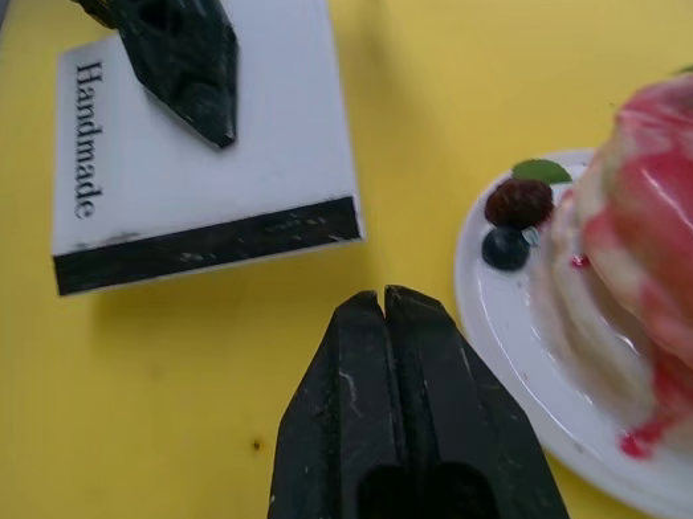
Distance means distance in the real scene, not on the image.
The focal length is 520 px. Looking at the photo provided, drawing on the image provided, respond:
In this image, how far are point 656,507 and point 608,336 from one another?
41mm

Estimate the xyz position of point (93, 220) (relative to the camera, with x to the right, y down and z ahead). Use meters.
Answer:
(-0.069, -0.010, 0.138)

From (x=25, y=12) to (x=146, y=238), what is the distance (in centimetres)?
17.6

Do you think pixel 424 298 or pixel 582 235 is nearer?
pixel 424 298

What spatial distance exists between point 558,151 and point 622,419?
0.11 meters

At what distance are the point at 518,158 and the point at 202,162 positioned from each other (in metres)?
0.12

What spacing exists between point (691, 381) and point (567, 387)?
2.9 cm

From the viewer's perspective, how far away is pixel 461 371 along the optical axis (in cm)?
7.0

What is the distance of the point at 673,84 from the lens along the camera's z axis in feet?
0.40

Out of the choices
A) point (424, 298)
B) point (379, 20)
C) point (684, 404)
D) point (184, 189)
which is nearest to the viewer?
point (424, 298)

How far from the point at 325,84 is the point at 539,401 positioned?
9.9 centimetres

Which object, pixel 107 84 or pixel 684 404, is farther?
pixel 107 84

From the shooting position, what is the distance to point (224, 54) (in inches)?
5.30

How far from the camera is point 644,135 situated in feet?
0.38

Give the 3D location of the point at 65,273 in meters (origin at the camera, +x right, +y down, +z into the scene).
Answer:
(-0.076, 0.004, 0.137)

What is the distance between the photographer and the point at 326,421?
6.4cm

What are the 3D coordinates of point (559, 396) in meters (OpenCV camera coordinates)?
(0.054, 0.035, 0.132)

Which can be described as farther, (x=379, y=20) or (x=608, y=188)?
(x=379, y=20)

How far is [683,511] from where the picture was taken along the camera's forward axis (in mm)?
117

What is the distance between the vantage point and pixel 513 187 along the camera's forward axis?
0.514ft

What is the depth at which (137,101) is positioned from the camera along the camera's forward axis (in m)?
0.14

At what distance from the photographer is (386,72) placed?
0.725 ft

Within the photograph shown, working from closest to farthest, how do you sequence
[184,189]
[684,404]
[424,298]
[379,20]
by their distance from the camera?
[424,298] < [684,404] < [184,189] < [379,20]
